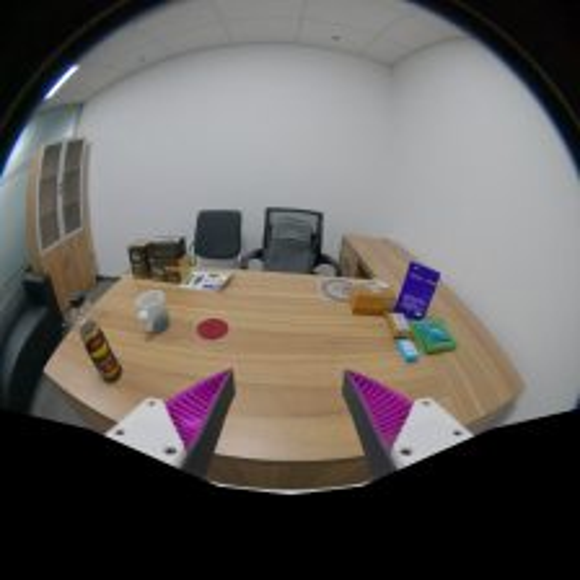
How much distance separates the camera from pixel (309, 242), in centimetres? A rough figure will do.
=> Somewhere near 152 centimetres.
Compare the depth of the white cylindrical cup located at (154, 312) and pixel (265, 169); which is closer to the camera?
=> The white cylindrical cup located at (154, 312).
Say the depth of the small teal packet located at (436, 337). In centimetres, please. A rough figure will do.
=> Maybe 60 centimetres.
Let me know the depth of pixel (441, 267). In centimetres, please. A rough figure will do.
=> About 112 centimetres.
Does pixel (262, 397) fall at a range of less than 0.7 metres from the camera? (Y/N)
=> Y
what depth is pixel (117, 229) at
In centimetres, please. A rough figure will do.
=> I'd say 186 centimetres.
